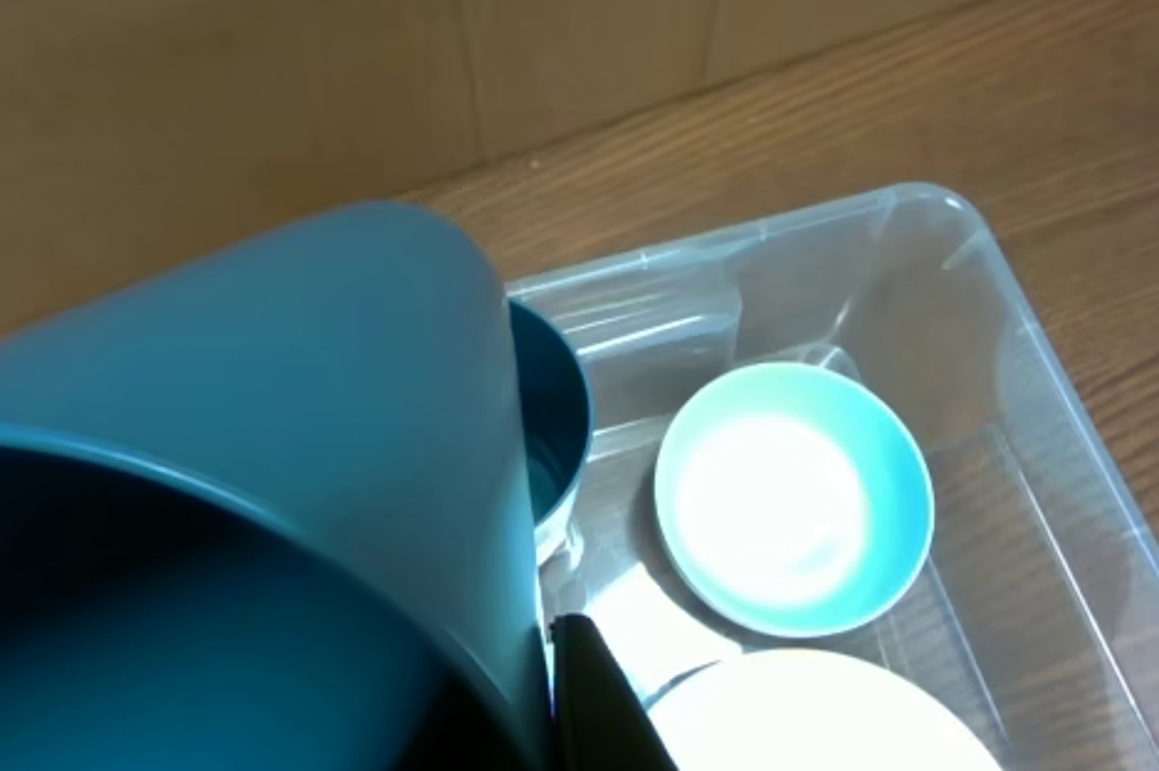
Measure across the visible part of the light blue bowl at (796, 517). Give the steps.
Actual size ~ 12.0 cm
Edges: (794, 364), (794, 636)
Size in pixels = 636 - 364 = 272 px
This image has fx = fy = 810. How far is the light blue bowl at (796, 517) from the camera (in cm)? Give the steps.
Depth = focal length * actual size / size in pixels = 810 * 12.0 / 272 = 35.7 cm
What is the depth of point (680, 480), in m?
0.385
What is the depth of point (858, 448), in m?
0.374
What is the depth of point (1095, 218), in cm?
46.8
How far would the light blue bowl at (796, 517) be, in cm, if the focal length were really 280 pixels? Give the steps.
Depth = focal length * actual size / size in pixels = 280 * 12.0 / 272 = 12.4 cm
